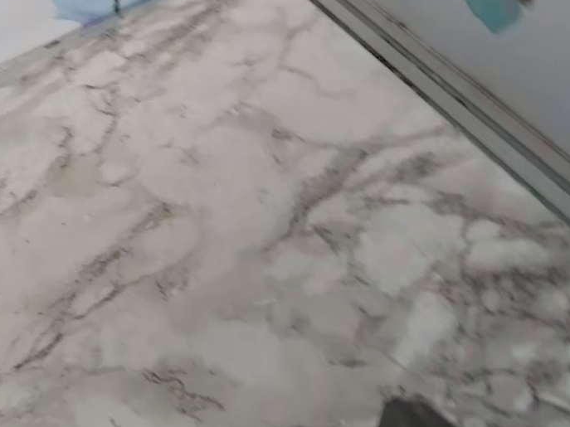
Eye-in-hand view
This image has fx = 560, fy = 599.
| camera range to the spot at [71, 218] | 14 inches |
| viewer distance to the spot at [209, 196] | 14 inches |
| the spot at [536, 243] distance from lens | 13 inches |
